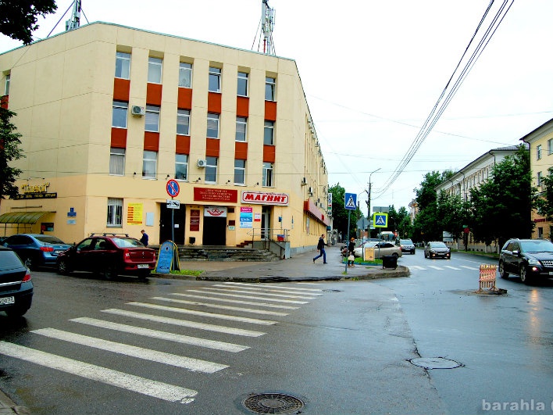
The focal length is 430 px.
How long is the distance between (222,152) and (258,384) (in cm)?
2645

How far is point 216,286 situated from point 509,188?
35.4 meters

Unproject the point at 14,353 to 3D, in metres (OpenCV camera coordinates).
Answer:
(-3.69, 2.06, 6.23)

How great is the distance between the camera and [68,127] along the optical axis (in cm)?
2910

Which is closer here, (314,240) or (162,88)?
(162,88)

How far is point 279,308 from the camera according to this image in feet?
33.4

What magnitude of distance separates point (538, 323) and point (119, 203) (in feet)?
83.1

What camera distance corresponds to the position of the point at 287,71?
32458mm

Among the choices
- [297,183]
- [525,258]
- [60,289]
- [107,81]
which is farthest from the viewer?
[297,183]

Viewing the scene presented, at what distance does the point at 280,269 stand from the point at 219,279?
15.6 feet

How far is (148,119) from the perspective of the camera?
29527mm

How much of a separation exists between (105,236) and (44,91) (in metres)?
18.7

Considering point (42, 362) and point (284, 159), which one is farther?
point (284, 159)

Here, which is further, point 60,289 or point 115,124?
point 115,124

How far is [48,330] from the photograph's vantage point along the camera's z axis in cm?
762

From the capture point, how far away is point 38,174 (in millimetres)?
30773

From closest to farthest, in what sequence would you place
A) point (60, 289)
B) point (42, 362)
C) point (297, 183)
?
1. point (42, 362)
2. point (60, 289)
3. point (297, 183)

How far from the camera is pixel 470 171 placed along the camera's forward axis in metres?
76.8

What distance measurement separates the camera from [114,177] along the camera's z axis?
28140 mm

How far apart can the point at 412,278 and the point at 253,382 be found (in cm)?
1533

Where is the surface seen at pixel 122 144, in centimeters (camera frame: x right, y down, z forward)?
(-1005, -408, 2866)

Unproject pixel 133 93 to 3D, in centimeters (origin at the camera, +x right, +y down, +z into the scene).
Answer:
(-948, -755, 2907)

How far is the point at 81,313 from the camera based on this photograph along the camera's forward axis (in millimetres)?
9105
